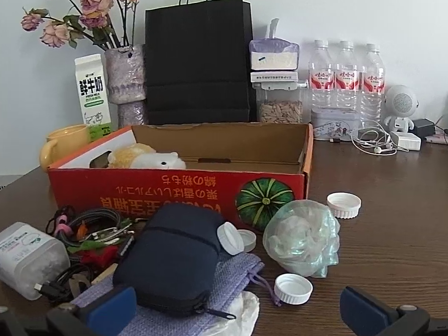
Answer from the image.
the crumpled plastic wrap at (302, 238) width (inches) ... 2.5
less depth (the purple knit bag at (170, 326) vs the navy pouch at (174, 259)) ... purple knit bag
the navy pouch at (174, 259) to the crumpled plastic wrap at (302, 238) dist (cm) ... 9.9
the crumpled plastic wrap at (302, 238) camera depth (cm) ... 24.2
